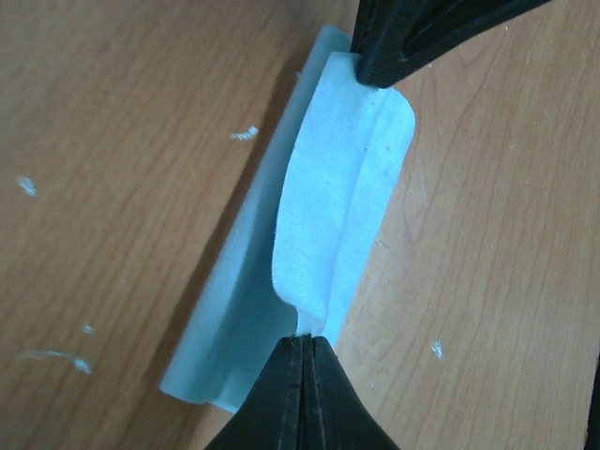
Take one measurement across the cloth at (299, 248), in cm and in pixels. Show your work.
Physical size ~ 12.2 cm
Edges: (226, 409), (372, 89)
Apparent size = sqrt((372 - 226)**2 + (409 - 89)**2) = 352 px
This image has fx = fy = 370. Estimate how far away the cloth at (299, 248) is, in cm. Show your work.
Depth = focal length * physical size / apparent size = 370 * 12.2 / 352 = 12.8 cm
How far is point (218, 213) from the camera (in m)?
0.12
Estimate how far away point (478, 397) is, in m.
0.15
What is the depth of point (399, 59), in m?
0.12
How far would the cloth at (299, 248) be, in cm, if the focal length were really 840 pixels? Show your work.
Depth = focal length * physical size / apparent size = 840 * 12.2 / 352 = 29.1 cm
